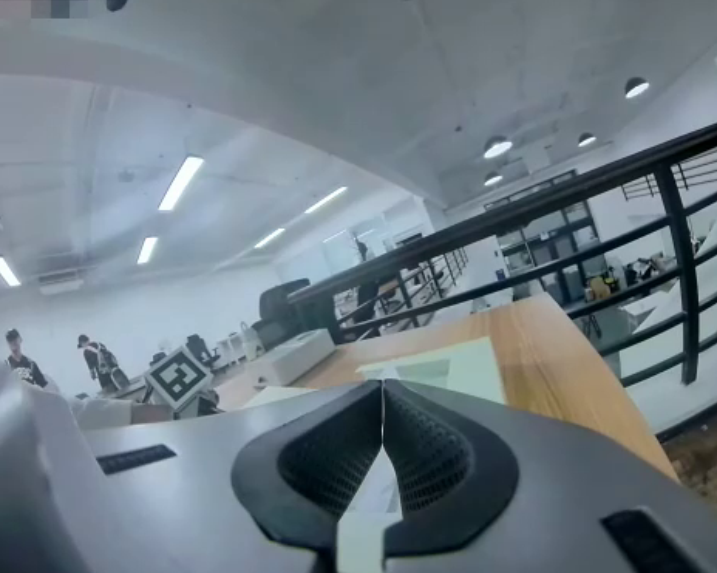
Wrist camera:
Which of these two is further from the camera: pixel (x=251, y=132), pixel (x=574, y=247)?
pixel (x=574, y=247)

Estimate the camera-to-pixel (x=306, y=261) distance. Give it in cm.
590cm

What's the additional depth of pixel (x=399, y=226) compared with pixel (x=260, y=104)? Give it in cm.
399cm

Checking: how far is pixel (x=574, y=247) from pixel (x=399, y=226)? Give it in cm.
489cm

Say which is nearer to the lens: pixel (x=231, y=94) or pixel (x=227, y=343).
pixel (x=231, y=94)

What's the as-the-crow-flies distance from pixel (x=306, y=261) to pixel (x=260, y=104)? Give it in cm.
480cm

